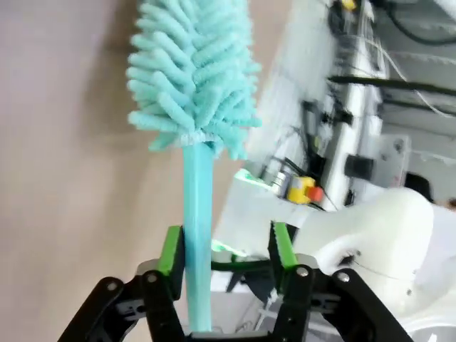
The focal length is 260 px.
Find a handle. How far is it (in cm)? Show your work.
Position in the image: (197, 228)
Endpoints: (184, 237), (210, 237)
Span in the image = 210 - 184 = 26 px
Physical span ≈ 1.5 cm
Distance = focal length × physical span / span in the image = 260 × 1.5 / 26 = 15.0 cm
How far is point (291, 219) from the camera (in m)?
0.41
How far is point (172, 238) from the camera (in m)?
0.13
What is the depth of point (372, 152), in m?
1.03
